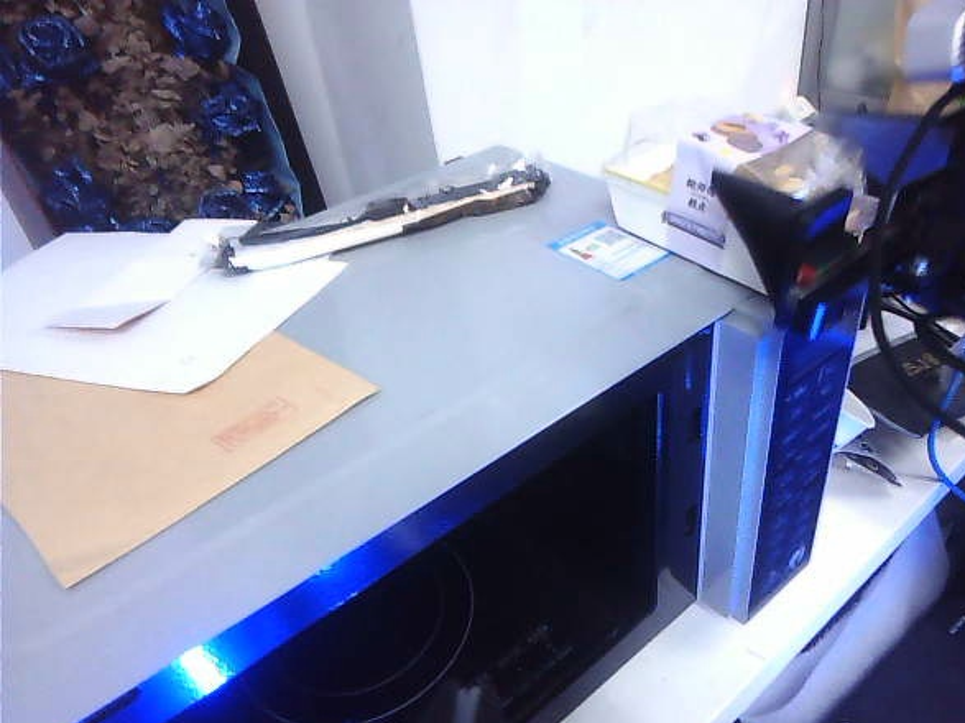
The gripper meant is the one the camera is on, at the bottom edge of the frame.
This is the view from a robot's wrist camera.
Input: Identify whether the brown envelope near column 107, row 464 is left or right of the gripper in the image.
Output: I'd say left.
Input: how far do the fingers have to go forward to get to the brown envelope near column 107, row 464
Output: It's 0.198 metres.
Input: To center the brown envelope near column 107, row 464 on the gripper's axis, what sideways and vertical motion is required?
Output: The gripper should go 0.176 metres to the left and 0.100 metres down.
